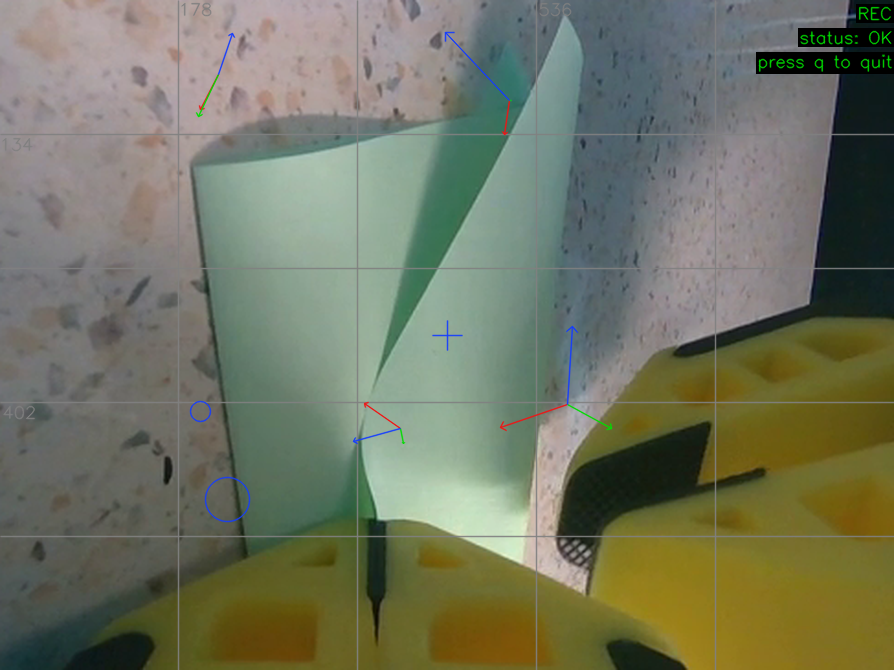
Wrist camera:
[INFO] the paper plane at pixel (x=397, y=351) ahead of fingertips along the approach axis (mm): 18
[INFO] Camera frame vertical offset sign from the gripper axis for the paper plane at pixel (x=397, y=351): up
